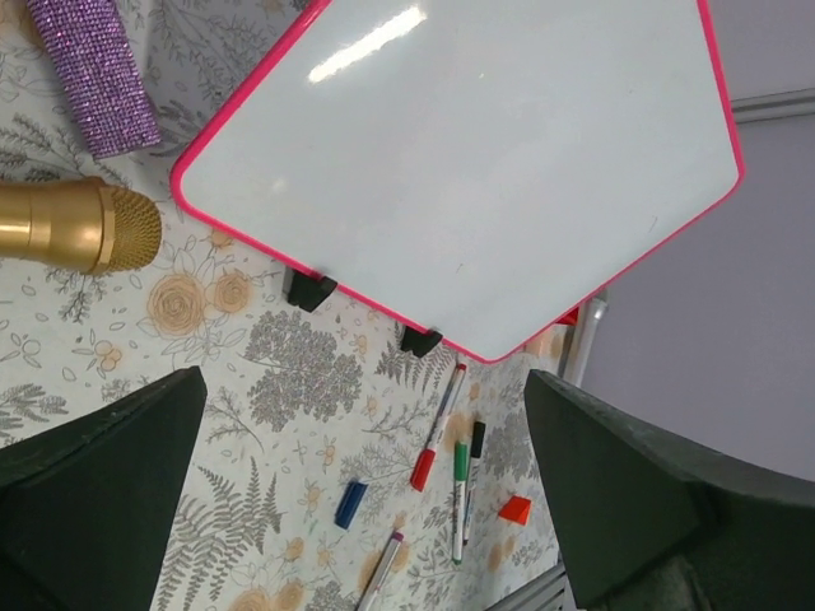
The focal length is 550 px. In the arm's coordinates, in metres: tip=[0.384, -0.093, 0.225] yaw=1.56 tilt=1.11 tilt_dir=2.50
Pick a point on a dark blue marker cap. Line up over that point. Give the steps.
Dark blue marker cap: pixel (357, 489)
Going straight down, the gripper lands at: (57, 328)
Error right in the picture ≈ 0.236 m
Error up in the picture ≈ -0.157 m
Picture right, in the arm's axes = (cos(yaw), sin(yaw)) = (cos(1.56), sin(1.56)) = (0.011, 1.000)
Picture up, in the arm's axes = (-sin(yaw), cos(yaw)) = (-1.000, 0.011)
Move = error right × picture right + error up × picture up = 0.236 × (0.011, 1.000) + (-0.157) × (-1.000, 0.011) = (0.160, 0.234) m
New position = tip + move = (0.384, -0.093) + (0.160, 0.234) = (0.544, 0.141) m
Distance to move = √(0.160² + 0.234²) = 0.283 m
Lined up to begin with (within 0.02 m)? 0.283 ≥ 0.02, so no
